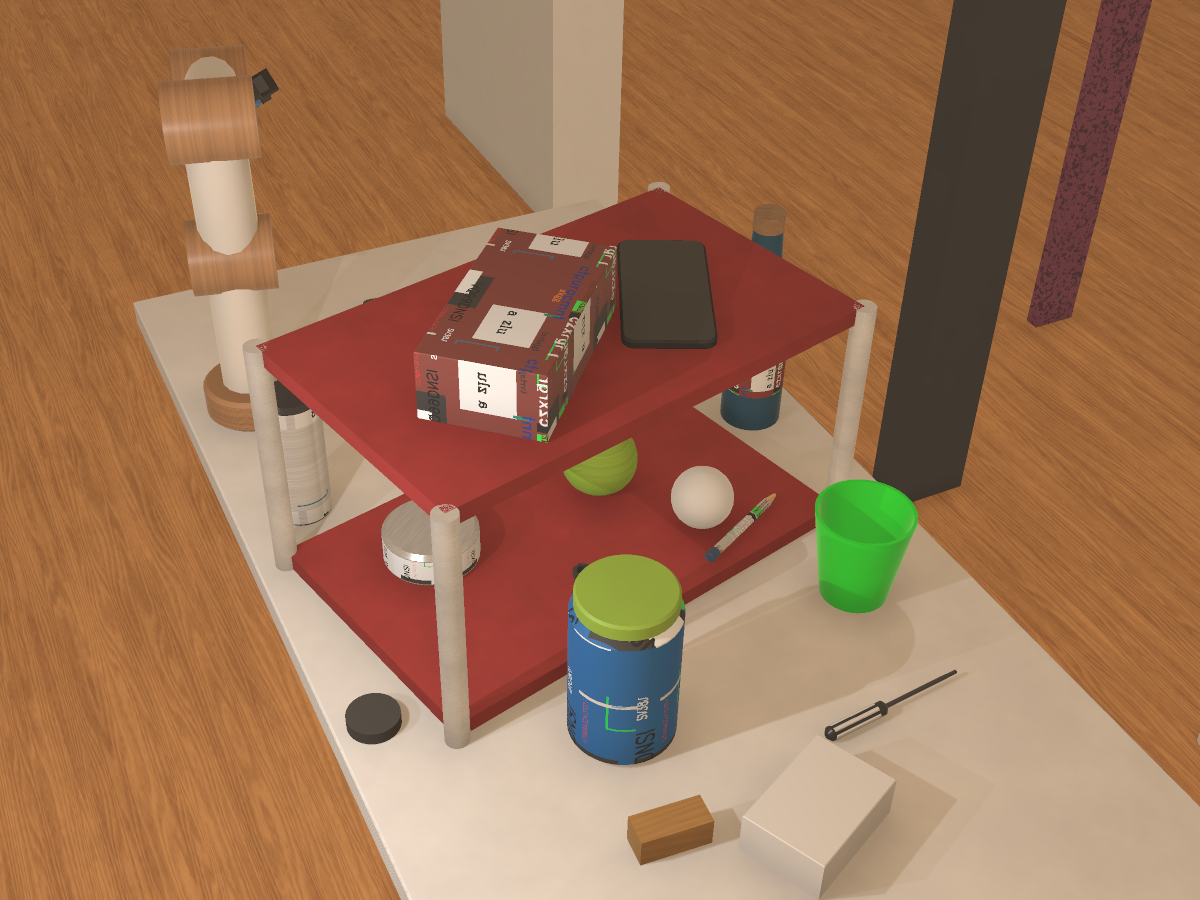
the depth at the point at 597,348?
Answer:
120 cm from the camera.
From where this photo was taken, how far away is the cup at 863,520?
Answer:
It's roughly 132 cm from the lens.
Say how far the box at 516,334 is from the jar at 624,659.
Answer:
It comes to 25 cm.
